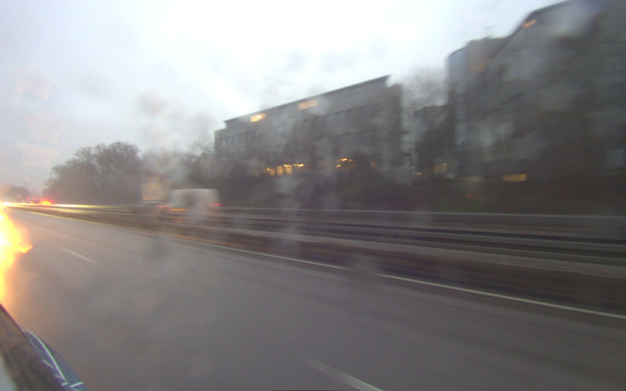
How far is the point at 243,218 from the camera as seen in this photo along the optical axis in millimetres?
12970

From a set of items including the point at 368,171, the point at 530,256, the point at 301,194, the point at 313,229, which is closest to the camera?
the point at 530,256

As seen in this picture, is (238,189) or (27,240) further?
(238,189)

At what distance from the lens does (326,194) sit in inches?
1336

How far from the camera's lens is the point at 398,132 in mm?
25956

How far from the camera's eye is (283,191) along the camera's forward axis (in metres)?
43.6

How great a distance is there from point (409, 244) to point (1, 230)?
2091 cm

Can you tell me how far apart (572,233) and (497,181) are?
19.3 m

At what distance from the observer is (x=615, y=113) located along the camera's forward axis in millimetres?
19029

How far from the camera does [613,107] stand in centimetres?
1960

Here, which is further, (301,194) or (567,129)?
(301,194)

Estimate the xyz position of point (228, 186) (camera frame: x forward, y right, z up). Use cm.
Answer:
(4760, -1168, 106)

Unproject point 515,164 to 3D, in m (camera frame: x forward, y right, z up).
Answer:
(25.05, 15.98, 2.28)

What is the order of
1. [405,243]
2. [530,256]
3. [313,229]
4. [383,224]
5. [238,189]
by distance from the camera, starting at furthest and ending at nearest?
[238,189], [313,229], [383,224], [405,243], [530,256]

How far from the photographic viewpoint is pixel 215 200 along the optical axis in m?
26.8

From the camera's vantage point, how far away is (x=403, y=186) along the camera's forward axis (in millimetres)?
30392

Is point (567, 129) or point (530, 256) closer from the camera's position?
point (530, 256)

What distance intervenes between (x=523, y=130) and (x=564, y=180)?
4611 mm

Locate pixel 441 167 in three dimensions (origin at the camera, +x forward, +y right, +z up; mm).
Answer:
(29272, 11974, 2362)

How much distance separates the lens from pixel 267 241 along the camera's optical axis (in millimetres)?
10957

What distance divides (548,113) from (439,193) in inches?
350

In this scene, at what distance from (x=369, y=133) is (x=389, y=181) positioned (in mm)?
5273

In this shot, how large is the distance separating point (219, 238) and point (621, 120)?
83.8 ft
